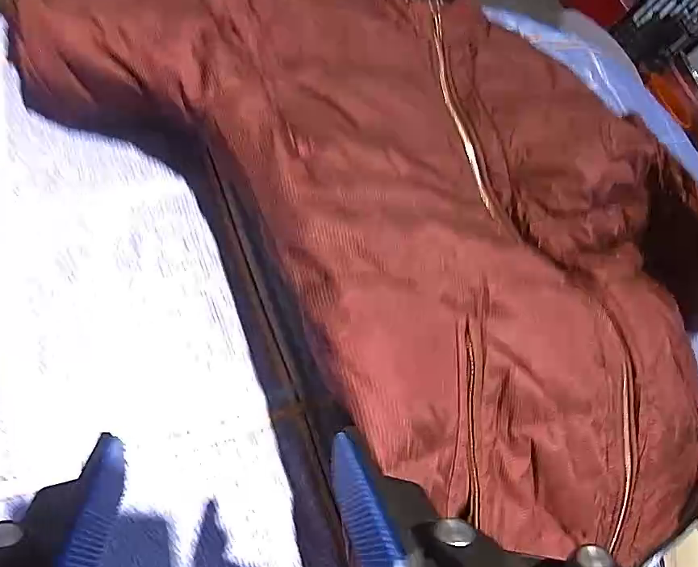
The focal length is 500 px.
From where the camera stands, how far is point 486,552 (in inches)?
2.93

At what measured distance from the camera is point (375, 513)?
3.55 inches

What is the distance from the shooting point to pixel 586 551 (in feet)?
0.244

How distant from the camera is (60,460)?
0.771ft

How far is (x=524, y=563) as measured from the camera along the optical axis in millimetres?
76

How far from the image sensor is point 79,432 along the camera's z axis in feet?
0.811

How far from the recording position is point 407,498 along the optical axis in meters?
0.094

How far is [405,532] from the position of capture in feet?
0.275
